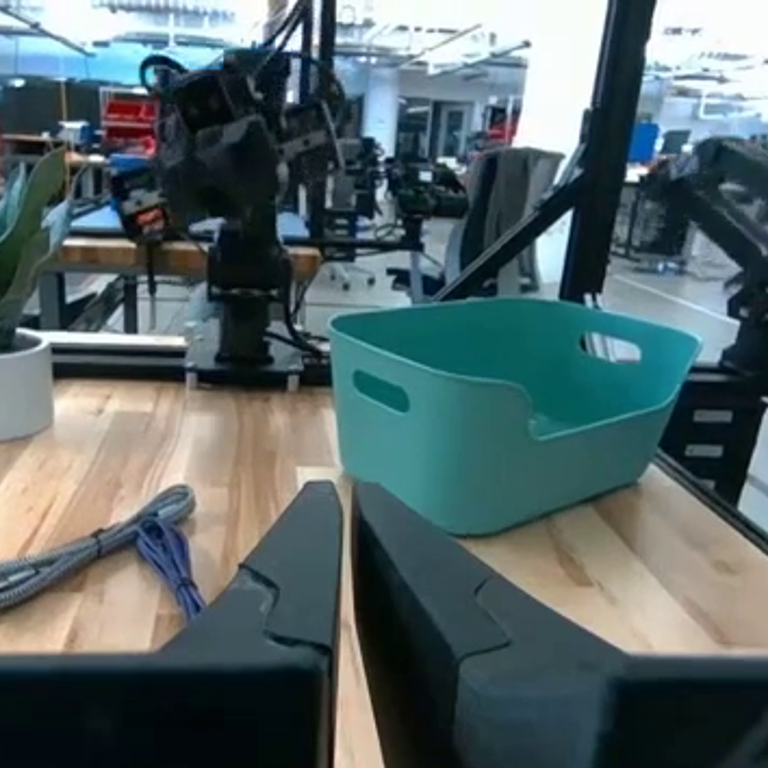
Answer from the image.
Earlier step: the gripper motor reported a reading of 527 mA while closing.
Depth estimate for the teal plastic tub located at (510,413), please.
Answer: 44.1 centimeters
Measure the width of the teal plastic tub located at (510,413) from the image.
Answer: 25.3 centimeters
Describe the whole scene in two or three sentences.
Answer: A black gripper points over a light wooden table in a bright, open workspace. An empty-looking teal bin stands on the right side of the table, with tied-up cables and a potted plant on the left. Black robot arms, desks and chairs are visible behind the table.
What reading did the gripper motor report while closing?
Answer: The gripper motor reported 527 mA.
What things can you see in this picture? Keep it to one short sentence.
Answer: I can see a teal bin, two bundled cables, a potted plant, black robot arms, a gripper and an office chair.
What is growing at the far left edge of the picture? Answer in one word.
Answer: Plant
